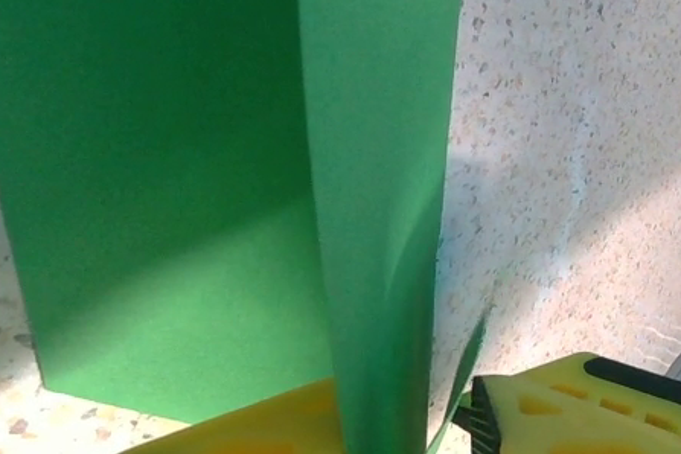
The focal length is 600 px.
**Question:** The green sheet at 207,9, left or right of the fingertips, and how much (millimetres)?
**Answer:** 30 left

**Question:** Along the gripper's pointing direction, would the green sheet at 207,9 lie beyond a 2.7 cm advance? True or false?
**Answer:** false

